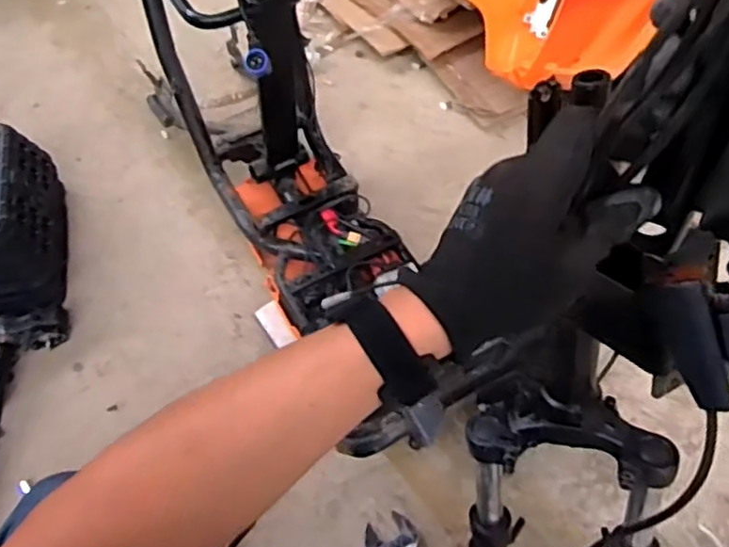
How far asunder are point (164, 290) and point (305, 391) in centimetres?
83.7

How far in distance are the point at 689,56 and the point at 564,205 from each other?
0.278 feet

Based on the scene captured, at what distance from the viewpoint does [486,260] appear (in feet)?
1.082

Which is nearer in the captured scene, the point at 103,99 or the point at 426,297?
the point at 426,297

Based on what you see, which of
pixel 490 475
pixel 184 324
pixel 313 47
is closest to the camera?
pixel 490 475

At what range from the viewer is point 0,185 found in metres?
0.976

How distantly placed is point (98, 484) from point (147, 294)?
83.5cm

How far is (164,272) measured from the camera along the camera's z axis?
111.9 centimetres

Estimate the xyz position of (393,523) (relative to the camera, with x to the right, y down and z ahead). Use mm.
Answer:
(36, 342, 924)

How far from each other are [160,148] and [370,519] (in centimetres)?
79.8

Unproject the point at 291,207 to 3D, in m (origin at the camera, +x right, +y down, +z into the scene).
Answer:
(-0.121, -0.108, 1.057)

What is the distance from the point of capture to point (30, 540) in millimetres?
288

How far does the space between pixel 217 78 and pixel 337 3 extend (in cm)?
36.4

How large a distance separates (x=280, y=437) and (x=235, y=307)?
2.532 feet

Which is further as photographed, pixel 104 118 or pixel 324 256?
pixel 104 118

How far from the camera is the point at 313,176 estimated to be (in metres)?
1.195

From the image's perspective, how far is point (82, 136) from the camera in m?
1.280

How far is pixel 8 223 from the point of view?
37.05 inches

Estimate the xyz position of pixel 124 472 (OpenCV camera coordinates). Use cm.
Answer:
(-11.5, 9.5, 30.5)

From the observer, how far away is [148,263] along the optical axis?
3.681ft

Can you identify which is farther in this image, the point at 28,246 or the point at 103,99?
the point at 103,99

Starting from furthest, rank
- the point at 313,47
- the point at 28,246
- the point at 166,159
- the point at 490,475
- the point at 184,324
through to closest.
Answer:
the point at 313,47 > the point at 166,159 > the point at 184,324 > the point at 28,246 > the point at 490,475

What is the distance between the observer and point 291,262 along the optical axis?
1.032 m
